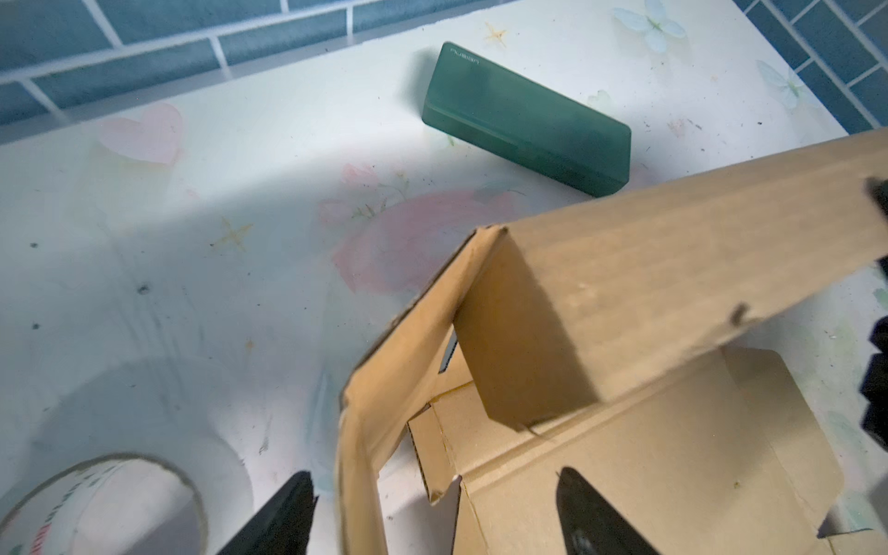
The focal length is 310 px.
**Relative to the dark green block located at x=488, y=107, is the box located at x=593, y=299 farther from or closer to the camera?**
closer

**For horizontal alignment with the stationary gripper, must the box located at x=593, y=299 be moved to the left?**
yes

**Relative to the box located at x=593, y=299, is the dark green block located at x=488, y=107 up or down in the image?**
up

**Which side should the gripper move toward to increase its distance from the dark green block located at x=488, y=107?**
left

